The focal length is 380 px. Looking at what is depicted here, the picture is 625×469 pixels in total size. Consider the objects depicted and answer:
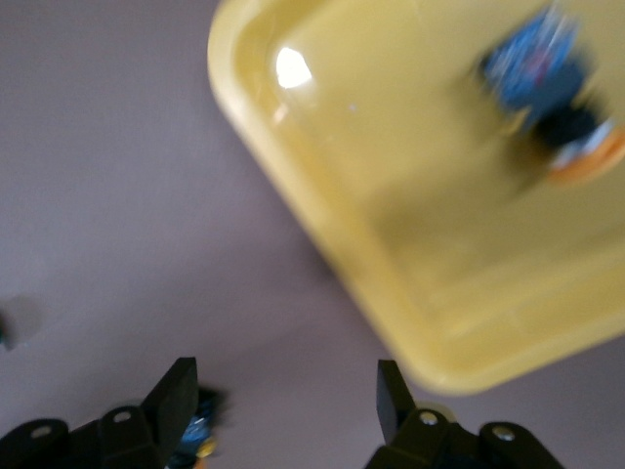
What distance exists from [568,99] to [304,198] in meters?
0.139

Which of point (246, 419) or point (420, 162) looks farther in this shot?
point (246, 419)

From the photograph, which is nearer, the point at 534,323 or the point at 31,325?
the point at 534,323

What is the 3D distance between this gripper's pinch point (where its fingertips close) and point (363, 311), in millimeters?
105

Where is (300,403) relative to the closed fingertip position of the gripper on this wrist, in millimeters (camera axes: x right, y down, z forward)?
(-1, 69, 128)

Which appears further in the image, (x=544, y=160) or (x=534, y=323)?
(x=534, y=323)

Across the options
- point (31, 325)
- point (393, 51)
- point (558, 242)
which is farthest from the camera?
point (31, 325)

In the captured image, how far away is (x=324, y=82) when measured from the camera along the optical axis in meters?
0.211

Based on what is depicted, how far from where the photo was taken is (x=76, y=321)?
11.35 inches

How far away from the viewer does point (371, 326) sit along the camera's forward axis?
10.33 inches

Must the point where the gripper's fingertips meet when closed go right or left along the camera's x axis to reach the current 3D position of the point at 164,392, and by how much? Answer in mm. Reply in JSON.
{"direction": "left", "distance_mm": 39}

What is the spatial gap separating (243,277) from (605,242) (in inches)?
8.99

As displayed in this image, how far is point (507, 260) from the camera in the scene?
23.5 cm

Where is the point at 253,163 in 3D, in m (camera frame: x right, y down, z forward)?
(-0.038, -0.044, 0.232)

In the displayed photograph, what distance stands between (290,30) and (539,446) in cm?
20.7

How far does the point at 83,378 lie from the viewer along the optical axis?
308 mm

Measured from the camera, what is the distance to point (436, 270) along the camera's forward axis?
24.2 centimetres

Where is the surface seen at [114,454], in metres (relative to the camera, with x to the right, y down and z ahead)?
(-0.050, 0.055, 0.093)

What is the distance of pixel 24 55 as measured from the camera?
0.739 feet

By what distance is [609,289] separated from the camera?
223 millimetres

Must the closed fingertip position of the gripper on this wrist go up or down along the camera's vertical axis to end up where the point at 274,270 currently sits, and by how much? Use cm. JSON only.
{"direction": "up", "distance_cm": 3.7}

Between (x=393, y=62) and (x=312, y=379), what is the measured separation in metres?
0.221

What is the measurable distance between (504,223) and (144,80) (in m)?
0.232

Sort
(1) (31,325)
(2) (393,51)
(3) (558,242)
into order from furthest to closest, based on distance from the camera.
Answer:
(1) (31,325) → (3) (558,242) → (2) (393,51)

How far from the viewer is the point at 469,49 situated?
0.198 m

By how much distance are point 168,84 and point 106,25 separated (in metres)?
0.046

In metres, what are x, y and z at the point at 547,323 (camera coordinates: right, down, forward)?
(0.143, 0.054, 0.230)
